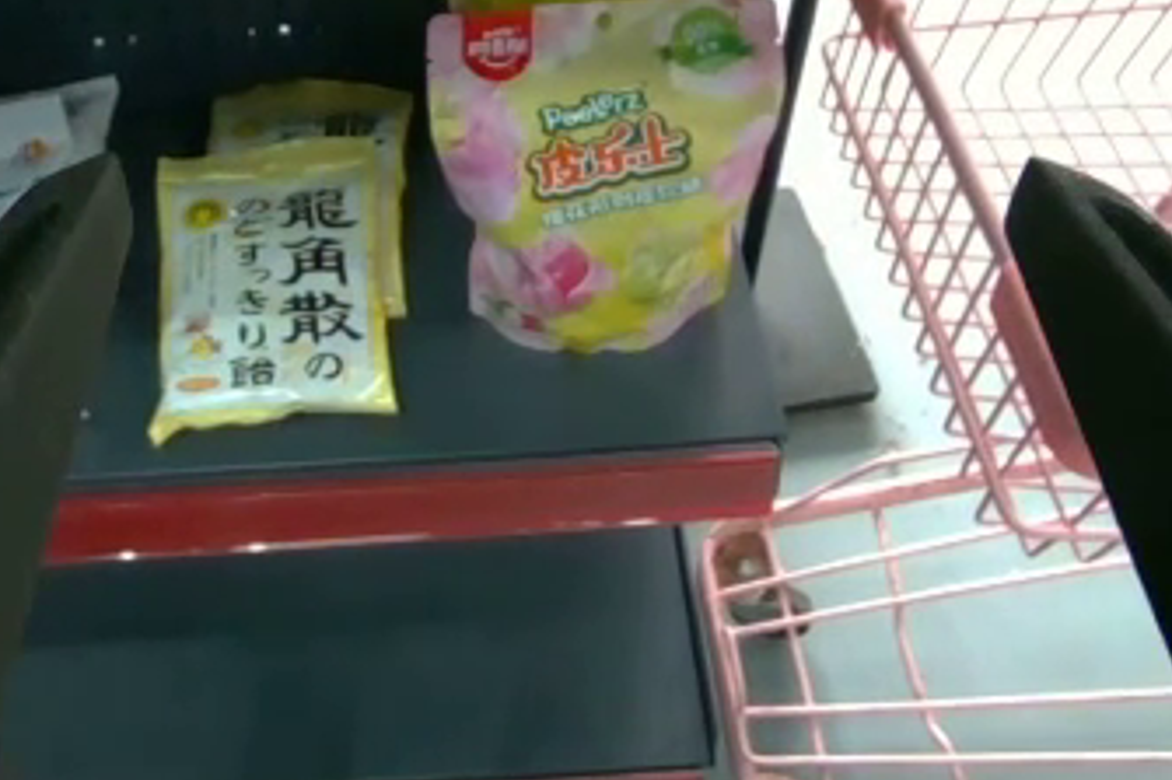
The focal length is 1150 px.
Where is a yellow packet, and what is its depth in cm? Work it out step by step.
Pixel: (274, 316)
Opposite edges: (163, 296), (372, 281)
Span in the image = sqrt((372 - 163)^2 + (296 - 281)^2) = 210 px
Actual span ≈ 11.7 cm
Distance = focal length * actual span / span in the image = 1150 * 11.7 / 210 = 64.1 cm
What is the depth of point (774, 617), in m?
1.049
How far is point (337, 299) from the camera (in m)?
0.643
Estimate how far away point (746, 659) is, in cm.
102.7
